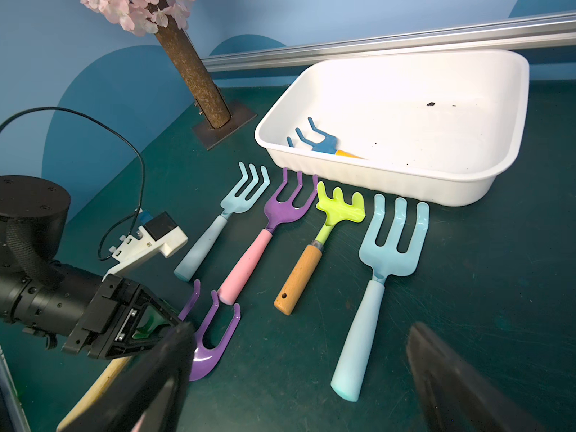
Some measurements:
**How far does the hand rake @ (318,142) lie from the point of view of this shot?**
46.2 cm

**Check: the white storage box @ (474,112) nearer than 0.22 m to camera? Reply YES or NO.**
NO

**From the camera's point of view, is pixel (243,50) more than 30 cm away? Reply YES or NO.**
YES

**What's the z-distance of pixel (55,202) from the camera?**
22.2 cm

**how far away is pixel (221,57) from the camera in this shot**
68.5 cm

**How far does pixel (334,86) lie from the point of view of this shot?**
49.4 cm

